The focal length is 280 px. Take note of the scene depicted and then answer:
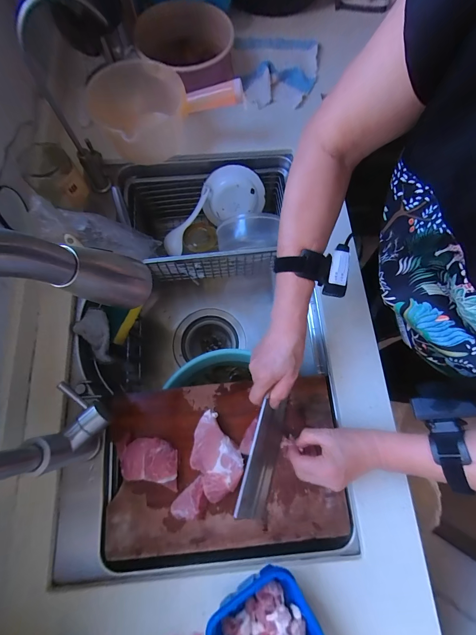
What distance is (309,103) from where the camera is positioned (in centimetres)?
65.4

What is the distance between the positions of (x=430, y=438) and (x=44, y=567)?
0.56 metres

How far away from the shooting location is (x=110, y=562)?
413 millimetres

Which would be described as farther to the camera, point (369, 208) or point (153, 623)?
point (369, 208)

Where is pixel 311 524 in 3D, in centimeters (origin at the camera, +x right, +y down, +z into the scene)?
(11.3, 32.1, 43.3)

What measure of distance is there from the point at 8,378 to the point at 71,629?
0.36 metres

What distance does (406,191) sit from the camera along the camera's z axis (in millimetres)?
268

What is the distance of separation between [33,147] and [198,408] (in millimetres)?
526

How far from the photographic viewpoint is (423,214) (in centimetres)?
26.3

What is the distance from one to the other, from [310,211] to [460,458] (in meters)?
0.34

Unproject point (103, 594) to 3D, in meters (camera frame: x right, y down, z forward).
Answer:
(-0.191, 0.393, 0.397)

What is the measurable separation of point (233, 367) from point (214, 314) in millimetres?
171

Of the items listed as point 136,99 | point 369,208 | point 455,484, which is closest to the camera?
point 455,484

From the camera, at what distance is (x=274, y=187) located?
0.69 m

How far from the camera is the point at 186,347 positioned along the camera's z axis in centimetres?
74.0

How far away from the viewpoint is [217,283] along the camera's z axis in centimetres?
78.8

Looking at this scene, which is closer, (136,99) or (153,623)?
(153,623)

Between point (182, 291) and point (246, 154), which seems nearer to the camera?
point (246, 154)

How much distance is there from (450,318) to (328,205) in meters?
0.19

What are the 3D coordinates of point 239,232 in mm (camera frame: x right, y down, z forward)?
(3, -179, 590)

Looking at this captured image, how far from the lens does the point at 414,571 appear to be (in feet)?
1.33

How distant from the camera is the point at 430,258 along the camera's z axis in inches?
11.23

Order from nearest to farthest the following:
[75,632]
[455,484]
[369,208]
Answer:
[455,484] < [75,632] < [369,208]
